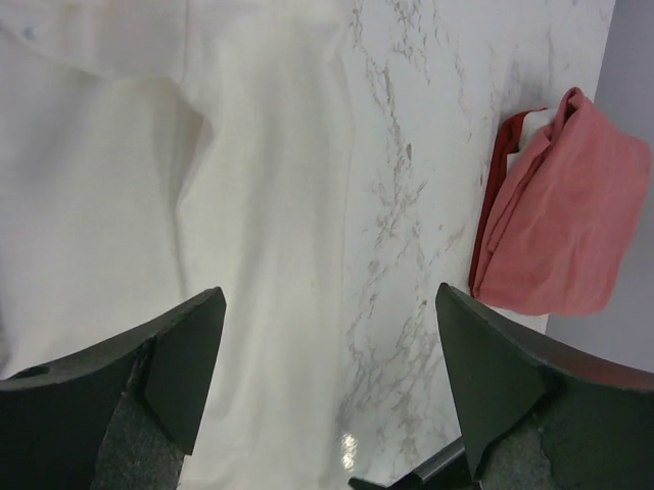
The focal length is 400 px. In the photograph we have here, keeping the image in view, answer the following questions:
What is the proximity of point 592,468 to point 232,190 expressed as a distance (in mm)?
229

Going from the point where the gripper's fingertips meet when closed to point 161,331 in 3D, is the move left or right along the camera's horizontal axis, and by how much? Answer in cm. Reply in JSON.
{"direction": "left", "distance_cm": 4.1}

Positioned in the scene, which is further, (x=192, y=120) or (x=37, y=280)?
(x=192, y=120)

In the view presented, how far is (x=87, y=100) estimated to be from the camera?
0.637 feet

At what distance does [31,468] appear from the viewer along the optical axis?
58 mm

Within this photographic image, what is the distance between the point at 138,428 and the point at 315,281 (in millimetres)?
235

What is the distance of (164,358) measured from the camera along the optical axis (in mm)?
96

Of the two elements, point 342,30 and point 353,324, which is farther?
point 353,324

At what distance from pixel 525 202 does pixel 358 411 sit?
0.276 metres

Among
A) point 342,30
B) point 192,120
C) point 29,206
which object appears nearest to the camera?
point 29,206

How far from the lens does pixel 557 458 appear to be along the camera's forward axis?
7.0 centimetres

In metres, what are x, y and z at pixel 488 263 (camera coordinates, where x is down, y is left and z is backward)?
(0.019, -0.174, -0.446)

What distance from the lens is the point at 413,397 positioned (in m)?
0.455

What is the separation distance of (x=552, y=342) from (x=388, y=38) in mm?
282

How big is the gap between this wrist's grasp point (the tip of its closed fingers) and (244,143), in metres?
0.143

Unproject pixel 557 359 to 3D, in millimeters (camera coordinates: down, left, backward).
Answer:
(23, -46, -81)

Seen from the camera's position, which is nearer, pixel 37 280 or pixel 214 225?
pixel 37 280

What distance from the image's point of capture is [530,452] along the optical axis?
78 mm

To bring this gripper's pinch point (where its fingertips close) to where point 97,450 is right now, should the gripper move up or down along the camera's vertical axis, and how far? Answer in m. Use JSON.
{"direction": "down", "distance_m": 0.017}

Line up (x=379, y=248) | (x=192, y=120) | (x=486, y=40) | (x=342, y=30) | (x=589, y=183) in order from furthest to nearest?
(x=589, y=183) > (x=486, y=40) > (x=379, y=248) > (x=342, y=30) > (x=192, y=120)

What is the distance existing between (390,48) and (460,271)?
252 mm

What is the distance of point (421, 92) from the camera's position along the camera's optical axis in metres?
0.344

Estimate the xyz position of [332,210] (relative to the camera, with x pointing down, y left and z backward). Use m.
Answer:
(-0.028, 0.000, -0.311)

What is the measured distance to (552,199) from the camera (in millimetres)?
421

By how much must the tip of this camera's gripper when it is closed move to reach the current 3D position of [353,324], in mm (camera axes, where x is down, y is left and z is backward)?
(50, -20, -208)

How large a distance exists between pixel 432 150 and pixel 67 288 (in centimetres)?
30.5

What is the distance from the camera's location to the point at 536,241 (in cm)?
43.1
